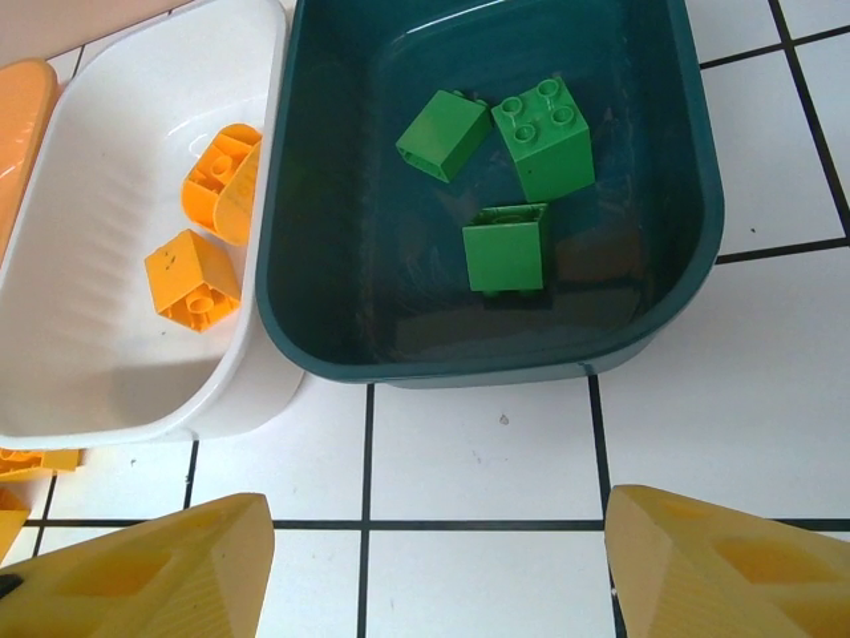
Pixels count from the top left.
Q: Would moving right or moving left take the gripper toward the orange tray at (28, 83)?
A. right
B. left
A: B
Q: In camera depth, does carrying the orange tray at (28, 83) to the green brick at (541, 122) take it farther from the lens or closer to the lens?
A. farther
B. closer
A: B
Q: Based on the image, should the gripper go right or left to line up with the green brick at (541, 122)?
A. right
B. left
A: A
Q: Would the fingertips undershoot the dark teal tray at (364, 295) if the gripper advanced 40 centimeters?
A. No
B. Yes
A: A
